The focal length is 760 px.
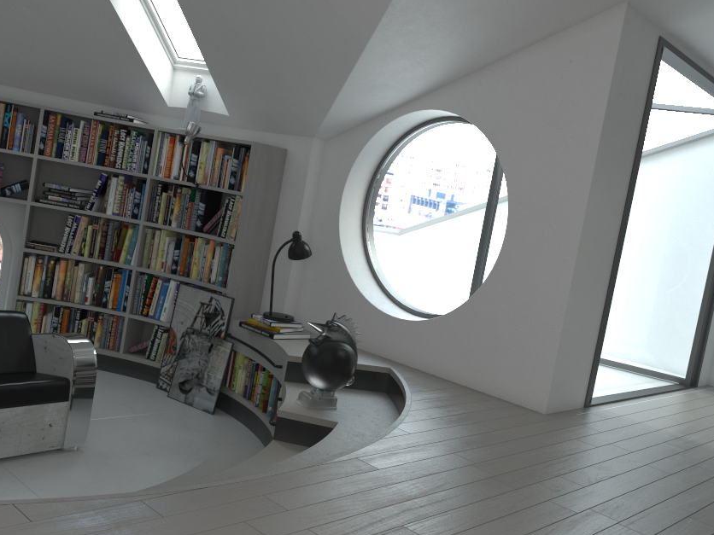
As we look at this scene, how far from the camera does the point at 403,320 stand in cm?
527

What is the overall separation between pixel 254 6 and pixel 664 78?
56.2 ft

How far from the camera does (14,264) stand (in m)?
6.47

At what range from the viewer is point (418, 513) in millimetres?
2678

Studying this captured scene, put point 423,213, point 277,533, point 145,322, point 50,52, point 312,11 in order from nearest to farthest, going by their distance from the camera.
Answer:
point 277,533, point 312,11, point 50,52, point 145,322, point 423,213

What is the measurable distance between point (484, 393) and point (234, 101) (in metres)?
2.99

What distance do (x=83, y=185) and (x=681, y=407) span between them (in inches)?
201

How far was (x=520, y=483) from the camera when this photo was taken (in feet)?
10.5

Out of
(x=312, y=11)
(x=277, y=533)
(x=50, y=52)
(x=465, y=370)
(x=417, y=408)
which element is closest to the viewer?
(x=277, y=533)

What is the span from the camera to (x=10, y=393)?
413 cm

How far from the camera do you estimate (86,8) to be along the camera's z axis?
216 inches

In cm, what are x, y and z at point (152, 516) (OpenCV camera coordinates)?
(-62, 75, 230)

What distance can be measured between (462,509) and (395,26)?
106 inches

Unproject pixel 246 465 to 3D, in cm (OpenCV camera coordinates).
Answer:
(-55, 99, 380)

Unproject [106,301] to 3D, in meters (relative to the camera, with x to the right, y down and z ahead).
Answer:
(-2.07, 0.28, 6.29)

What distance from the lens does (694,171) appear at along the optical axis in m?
26.6

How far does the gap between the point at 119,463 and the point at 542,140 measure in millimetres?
3176

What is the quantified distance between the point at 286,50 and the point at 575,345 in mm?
2641

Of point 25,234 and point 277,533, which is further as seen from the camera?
point 25,234

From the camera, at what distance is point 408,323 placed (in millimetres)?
5235

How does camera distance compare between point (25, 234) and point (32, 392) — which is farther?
point (25, 234)

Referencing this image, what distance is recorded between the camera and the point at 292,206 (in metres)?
5.90
